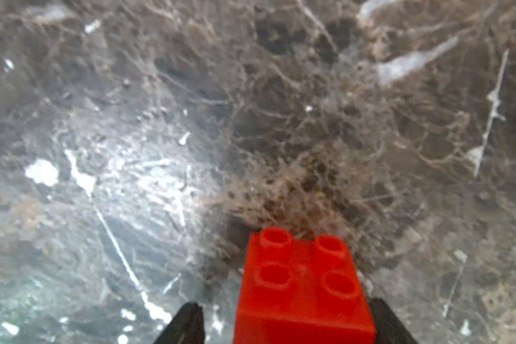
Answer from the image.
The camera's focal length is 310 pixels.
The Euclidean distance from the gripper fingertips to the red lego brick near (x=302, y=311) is 26mm.
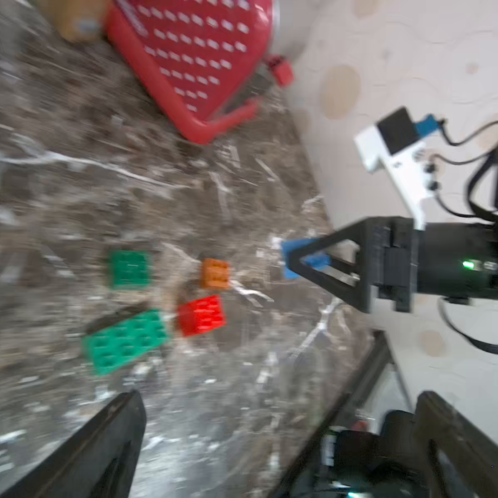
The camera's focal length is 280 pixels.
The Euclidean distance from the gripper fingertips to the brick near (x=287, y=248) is 158mm.
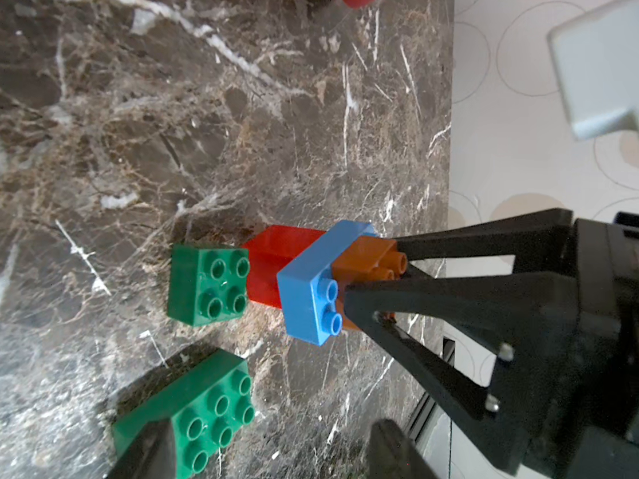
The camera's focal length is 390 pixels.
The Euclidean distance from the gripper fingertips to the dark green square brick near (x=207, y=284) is 83mm.
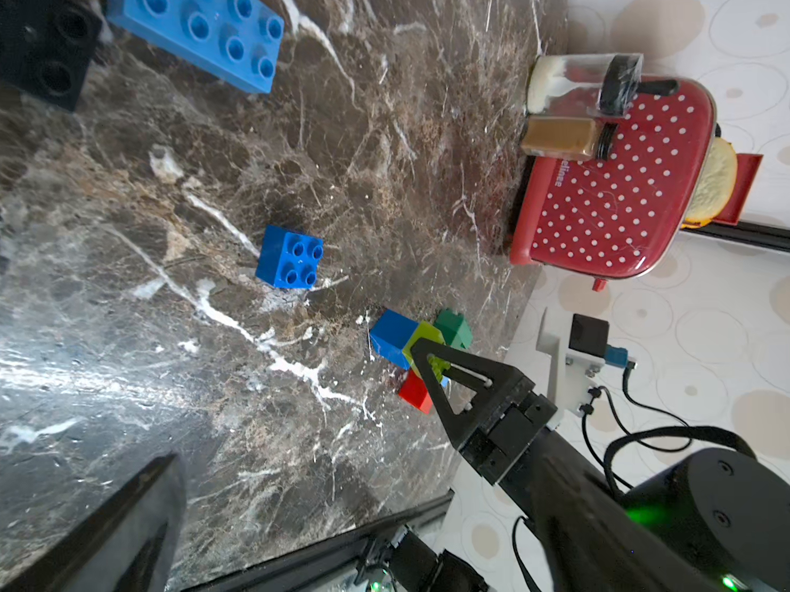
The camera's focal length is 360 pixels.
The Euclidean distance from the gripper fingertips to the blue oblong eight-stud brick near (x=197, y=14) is 159mm.
